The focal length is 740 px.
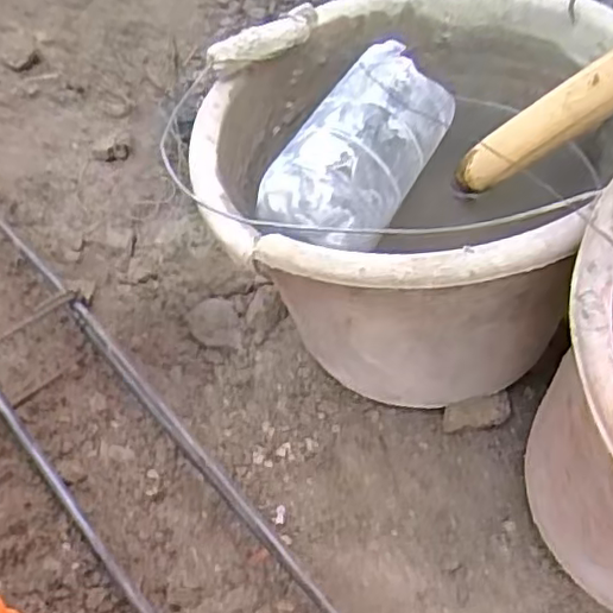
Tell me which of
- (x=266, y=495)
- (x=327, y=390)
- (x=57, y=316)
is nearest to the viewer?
(x=266, y=495)

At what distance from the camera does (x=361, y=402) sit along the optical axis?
55.6 cm

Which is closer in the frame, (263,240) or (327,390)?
(263,240)

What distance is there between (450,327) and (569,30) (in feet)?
0.760

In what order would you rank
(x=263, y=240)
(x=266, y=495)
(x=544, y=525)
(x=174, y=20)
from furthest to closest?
(x=174, y=20)
(x=266, y=495)
(x=544, y=525)
(x=263, y=240)

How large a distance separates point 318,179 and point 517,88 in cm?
20.0

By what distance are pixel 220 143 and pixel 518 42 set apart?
230 mm

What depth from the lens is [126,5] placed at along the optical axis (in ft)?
3.084

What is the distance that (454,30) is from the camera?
555 millimetres

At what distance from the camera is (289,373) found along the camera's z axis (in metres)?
0.577

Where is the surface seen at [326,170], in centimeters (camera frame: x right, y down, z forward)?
(1.2, -8.2, 45.6)

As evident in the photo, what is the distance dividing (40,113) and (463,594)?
2.149 feet

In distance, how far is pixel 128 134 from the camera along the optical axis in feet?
2.490

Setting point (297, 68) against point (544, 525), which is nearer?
point (544, 525)

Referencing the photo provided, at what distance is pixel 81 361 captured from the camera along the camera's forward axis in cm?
58.0

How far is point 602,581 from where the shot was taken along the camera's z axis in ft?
1.363

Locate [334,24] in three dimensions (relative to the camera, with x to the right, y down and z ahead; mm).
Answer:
(19, -197, 537)

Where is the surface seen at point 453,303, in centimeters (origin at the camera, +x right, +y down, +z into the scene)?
(8.4, -0.1, 42.7)

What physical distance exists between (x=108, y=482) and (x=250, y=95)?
0.288 metres

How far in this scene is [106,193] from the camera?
713mm

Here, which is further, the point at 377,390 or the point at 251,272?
the point at 251,272

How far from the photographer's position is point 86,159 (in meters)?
0.746

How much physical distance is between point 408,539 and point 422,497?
0.112 feet
